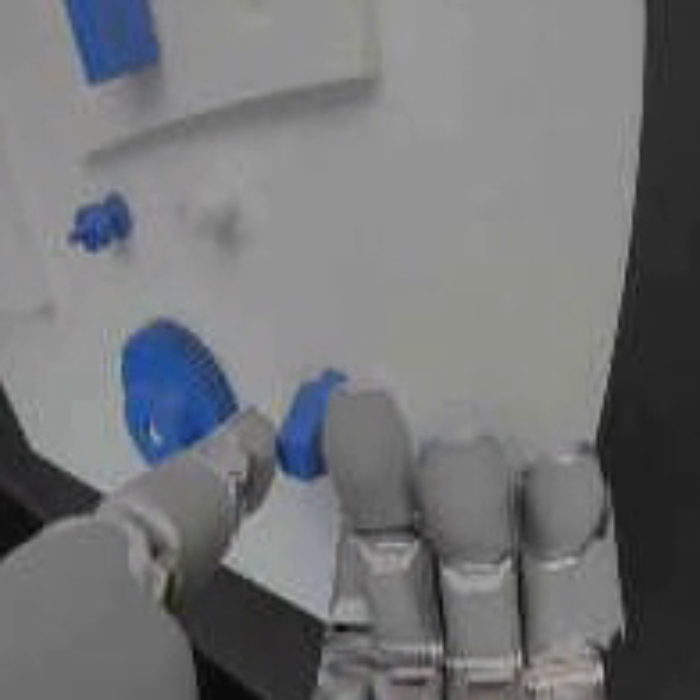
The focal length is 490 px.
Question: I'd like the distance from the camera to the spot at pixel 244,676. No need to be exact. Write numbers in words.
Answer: thirty centimetres

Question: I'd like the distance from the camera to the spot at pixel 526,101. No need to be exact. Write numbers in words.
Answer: nine centimetres

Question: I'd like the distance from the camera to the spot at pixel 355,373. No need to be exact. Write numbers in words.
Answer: fourteen centimetres

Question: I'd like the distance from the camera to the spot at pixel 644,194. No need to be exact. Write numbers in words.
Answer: nine centimetres

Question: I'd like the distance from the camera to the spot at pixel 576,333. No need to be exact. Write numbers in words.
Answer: ten centimetres

